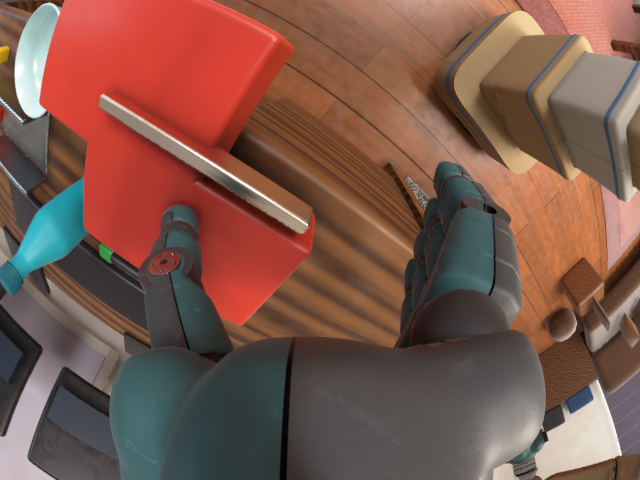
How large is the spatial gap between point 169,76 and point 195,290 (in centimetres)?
13.1

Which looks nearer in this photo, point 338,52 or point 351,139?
point 338,52

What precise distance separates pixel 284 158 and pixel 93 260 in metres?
0.395

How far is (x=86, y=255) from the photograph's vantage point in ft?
1.011

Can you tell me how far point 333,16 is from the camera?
0.631 meters

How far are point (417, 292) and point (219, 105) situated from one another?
0.536 ft

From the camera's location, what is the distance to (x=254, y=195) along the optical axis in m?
0.147

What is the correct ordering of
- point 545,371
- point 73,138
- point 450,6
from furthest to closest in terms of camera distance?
point 545,371 > point 450,6 > point 73,138

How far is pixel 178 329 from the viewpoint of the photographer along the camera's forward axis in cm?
7.8

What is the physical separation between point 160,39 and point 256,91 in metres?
0.077

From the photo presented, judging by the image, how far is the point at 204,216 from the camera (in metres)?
0.172

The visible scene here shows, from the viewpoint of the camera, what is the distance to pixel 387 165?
0.952 m

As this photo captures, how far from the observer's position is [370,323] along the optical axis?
0.386m

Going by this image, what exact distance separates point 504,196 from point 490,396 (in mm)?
1342

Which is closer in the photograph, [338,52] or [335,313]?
[335,313]

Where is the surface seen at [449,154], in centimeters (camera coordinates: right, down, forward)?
(54.7, -36.1, 91.4)

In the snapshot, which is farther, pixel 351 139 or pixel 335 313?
pixel 351 139

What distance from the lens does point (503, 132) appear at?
2.138 feet

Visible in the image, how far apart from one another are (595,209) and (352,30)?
1.889 m

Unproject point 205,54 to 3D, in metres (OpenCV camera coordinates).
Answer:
(-0.067, -0.108, 0.106)

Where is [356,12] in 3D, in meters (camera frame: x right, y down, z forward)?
(0.129, -0.805, 0.616)

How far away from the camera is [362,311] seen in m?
0.367

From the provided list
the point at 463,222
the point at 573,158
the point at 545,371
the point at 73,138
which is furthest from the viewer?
the point at 545,371
